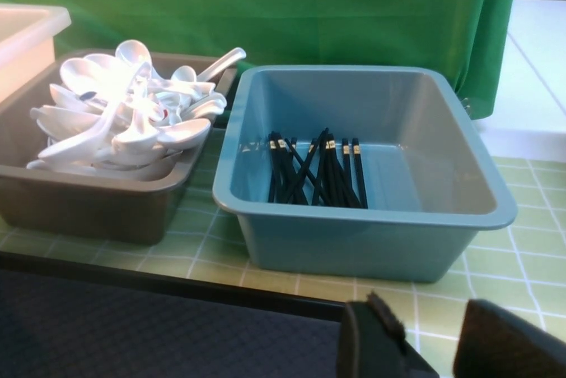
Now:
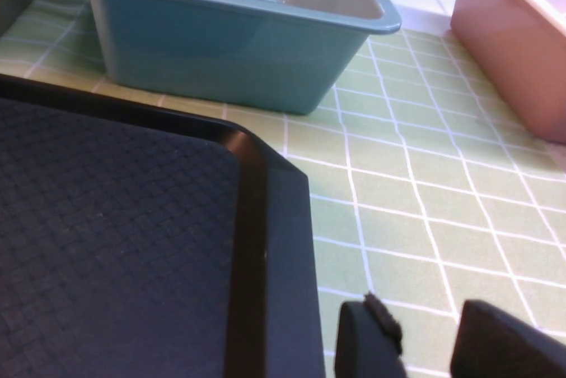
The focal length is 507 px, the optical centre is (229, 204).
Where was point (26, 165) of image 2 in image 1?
[195, 363]
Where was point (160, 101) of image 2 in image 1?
[297, 284]
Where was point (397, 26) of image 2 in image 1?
[513, 215]
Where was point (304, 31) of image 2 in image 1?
[421, 228]
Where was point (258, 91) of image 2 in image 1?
[385, 267]
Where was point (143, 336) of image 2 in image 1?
out of view
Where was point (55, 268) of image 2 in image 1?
out of view
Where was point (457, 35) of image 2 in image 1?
out of view
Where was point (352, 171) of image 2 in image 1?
hidden
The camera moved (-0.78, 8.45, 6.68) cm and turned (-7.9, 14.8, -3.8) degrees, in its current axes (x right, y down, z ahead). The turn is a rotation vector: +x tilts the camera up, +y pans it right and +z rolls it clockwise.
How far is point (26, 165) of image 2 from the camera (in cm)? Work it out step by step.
Match in image 1: (195, 363)
Lens distortion: small
With the camera's turn undone = (195, 363) rotated by (7.9, -14.8, 3.8) degrees = (53, 288)
Shift in y = 288 - 165 = 123 px
Pixels from centre = 288 - 204 = 84 px
Depth = (focal length * move down - pixels from centre * move ahead) / shift = (507 * 8.45 - 84 * 6.68) / 123 = (4284.15 - 561.12) / 123 = 3723.03 / 123 = 30.3 cm
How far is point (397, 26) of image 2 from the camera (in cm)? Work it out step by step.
Match in image 1: (513, 215)
Lens distortion: small
With the camera's turn undone = (513, 215) rotated by (7.9, -14.8, 3.8) degrees = (361, 160)
Shift in y = 160 - 26 = 134 px
Pixels from centre = 160 - 204 = -44 px
Depth = (focal length * move down - pixels from centre * move ahead) / shift = (507 * 8.45 - (-44) * 6.68) / 134 = (4284.15 - (-293.92)) / 134 = 4578.07 / 134 = 34.2 cm
